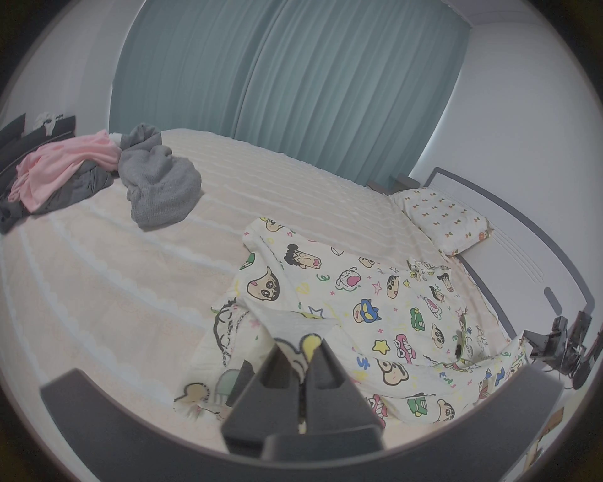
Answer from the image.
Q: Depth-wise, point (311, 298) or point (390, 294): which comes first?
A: point (311, 298)
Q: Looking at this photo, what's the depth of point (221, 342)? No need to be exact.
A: 125 mm
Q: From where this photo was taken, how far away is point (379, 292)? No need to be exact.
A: 259 mm
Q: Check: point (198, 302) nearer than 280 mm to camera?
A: yes
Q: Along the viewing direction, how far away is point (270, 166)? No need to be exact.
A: 665 mm
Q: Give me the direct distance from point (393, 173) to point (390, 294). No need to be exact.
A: 1635 mm
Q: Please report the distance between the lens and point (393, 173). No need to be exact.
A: 1458 mm
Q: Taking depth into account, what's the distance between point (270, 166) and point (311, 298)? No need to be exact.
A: 628 mm
